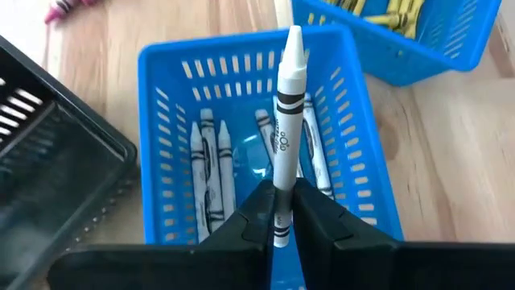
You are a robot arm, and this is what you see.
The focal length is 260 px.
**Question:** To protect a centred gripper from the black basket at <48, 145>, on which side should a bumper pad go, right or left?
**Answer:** left

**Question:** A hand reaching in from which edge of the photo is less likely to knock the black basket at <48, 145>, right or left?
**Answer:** right

